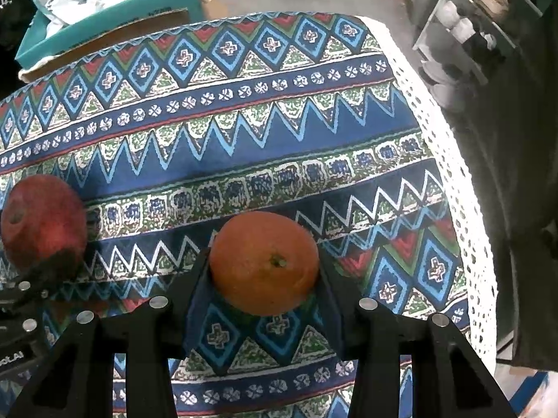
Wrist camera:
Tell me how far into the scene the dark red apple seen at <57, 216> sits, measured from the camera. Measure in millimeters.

~112 mm

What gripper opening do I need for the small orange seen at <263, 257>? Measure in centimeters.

~4.4 cm

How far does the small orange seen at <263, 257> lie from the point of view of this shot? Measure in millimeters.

~88 mm

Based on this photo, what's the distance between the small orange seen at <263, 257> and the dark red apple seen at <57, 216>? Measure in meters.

~0.122 m

